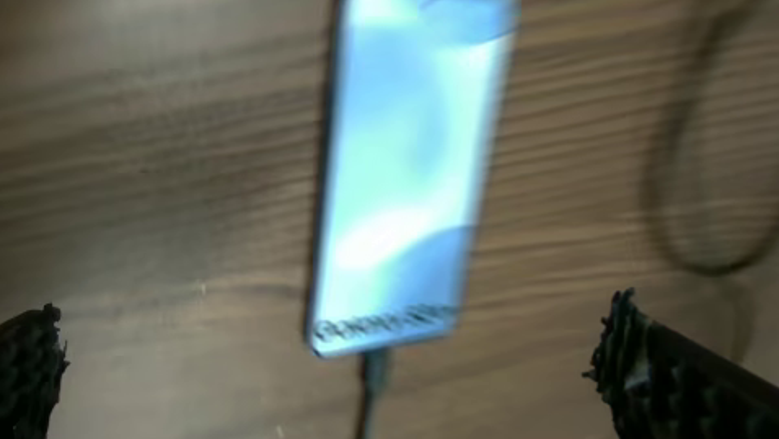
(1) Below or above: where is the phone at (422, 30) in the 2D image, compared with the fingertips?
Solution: above
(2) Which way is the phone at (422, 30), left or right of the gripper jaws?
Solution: right
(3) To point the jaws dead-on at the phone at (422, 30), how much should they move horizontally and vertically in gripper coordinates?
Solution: right by 4.1 cm and up by 2.7 cm
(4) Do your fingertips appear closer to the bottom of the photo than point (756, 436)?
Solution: no
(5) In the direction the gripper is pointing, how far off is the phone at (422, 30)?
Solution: 12.8 cm
